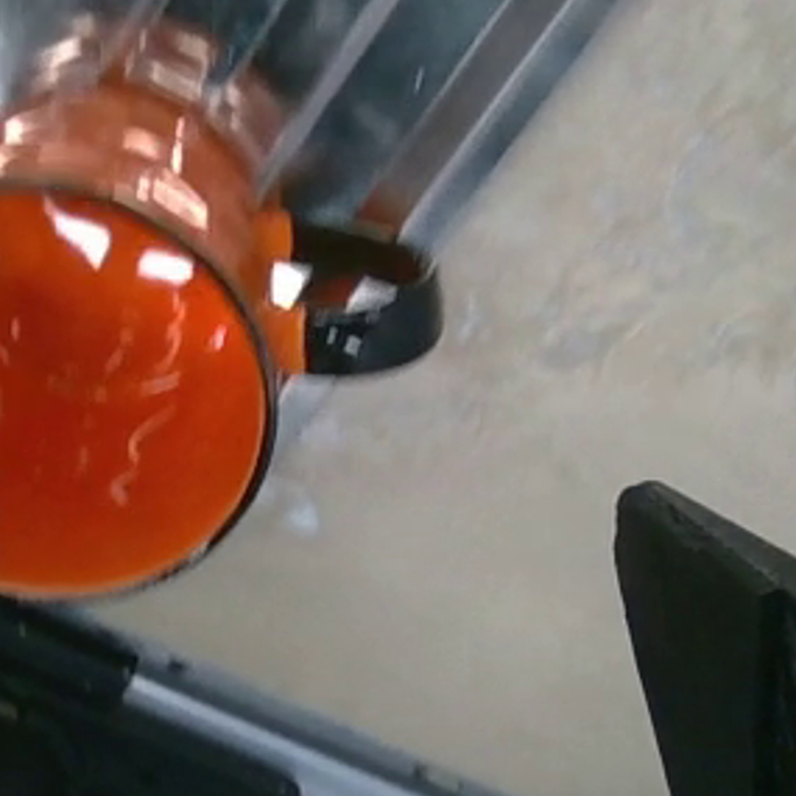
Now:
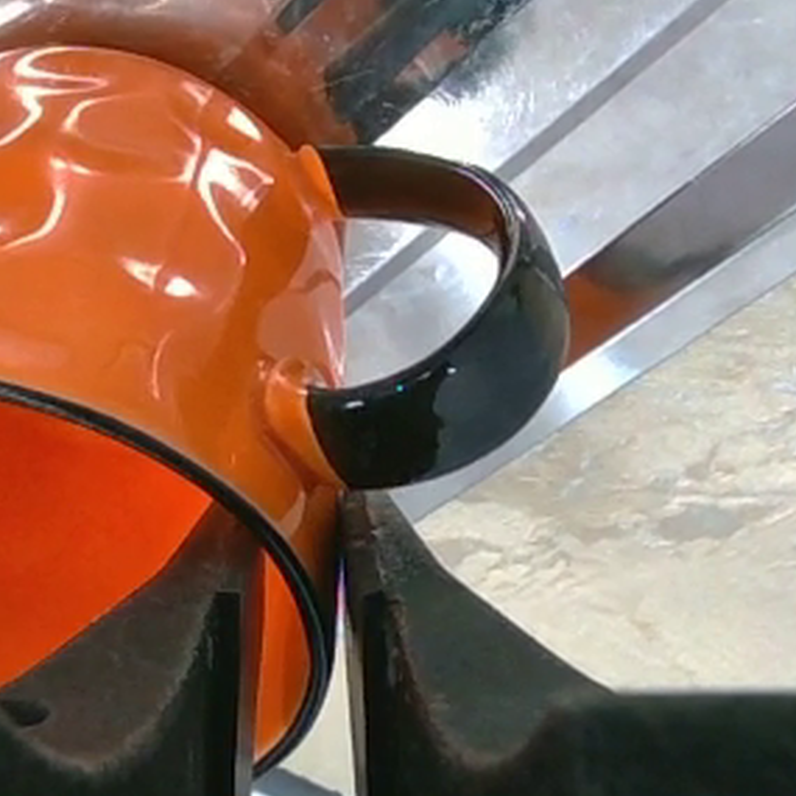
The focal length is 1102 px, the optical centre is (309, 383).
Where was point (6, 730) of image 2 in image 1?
on the gripper
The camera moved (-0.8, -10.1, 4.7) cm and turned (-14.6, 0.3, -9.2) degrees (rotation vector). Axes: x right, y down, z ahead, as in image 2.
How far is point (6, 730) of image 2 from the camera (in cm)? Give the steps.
Match in image 1: it moves with the camera, so can't triangulate
Depth ≈ 4.1 cm
